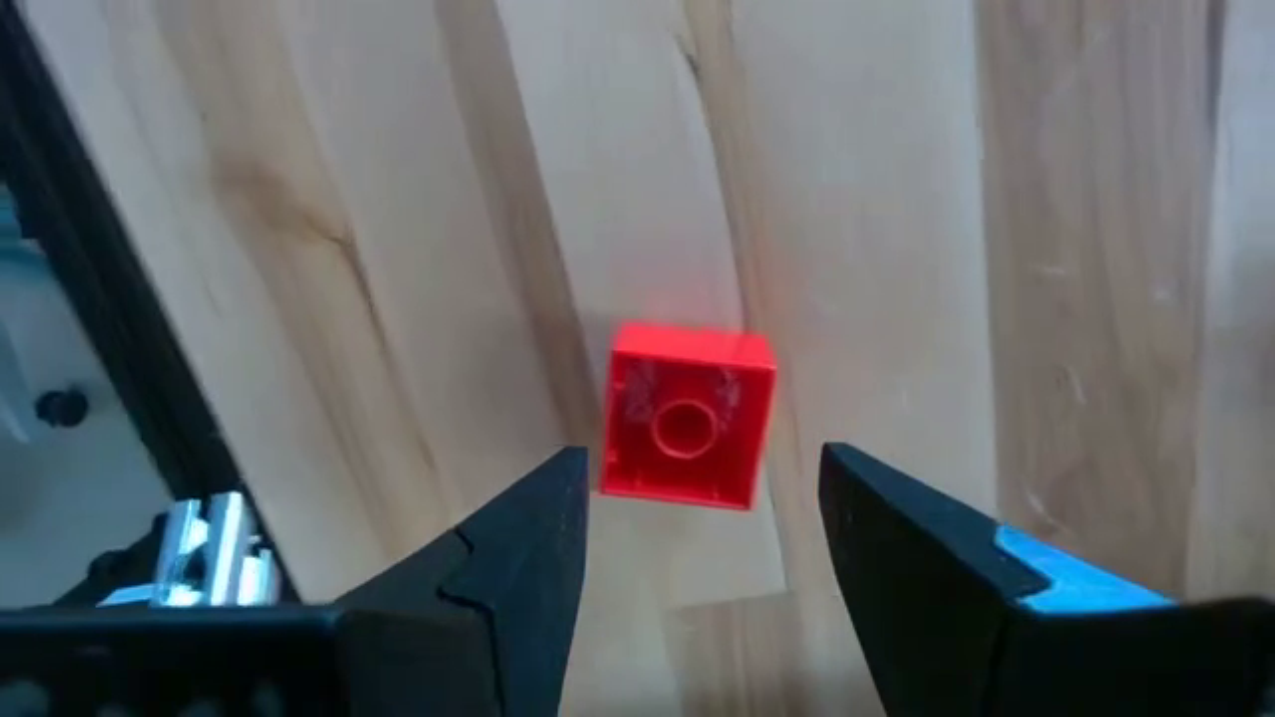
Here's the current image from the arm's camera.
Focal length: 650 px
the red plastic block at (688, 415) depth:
12.7 centimeters
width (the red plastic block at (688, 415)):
3.1 centimeters
